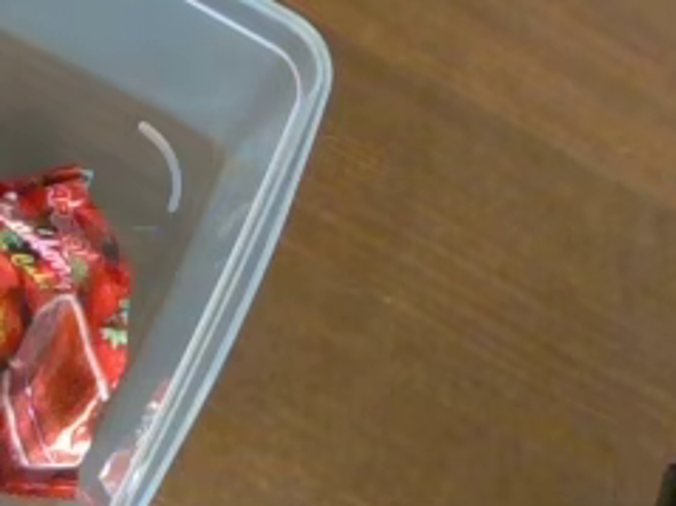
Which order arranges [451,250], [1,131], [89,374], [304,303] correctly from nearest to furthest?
[89,374] < [1,131] < [304,303] < [451,250]

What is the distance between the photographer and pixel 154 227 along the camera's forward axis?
35.8cm

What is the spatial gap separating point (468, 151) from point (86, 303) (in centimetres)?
18.7

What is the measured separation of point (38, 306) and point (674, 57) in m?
0.323

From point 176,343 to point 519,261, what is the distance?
18.2 centimetres

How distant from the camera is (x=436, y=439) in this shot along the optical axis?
1.250 feet

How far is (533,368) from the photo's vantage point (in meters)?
0.401

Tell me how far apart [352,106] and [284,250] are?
7.2 centimetres

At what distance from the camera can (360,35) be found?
1.332 feet

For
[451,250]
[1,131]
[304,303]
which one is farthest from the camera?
[451,250]

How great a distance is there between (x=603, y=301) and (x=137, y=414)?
224mm

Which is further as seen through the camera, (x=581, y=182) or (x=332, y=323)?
(x=581, y=182)

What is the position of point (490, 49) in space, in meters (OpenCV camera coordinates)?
(0.068, -0.093, 0.426)

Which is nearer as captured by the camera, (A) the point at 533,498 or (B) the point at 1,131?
(B) the point at 1,131

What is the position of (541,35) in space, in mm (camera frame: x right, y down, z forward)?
(93, -102, 437)

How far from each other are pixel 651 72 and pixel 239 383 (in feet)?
0.819

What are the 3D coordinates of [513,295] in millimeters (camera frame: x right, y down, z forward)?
(73, 17, 405)

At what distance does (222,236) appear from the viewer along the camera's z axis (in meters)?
0.346

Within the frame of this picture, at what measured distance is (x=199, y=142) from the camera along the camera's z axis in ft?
1.210

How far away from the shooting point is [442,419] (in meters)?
0.383

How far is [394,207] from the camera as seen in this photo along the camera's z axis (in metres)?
0.395

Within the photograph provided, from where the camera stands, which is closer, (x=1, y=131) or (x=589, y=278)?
(x=1, y=131)

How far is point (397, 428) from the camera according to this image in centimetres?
37.6
